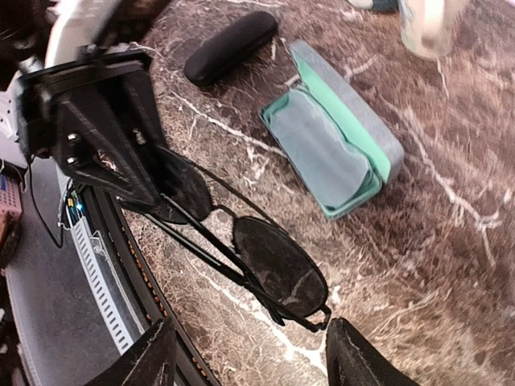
Query: What is the forward (approach-axis) distance from the jaw tips to the black oval case at [231, 44]?
Result: 35.1 centimetres
Query: Sideways adjustment for the black oval case at [231, 44]?
Result: Left by 2.8 centimetres
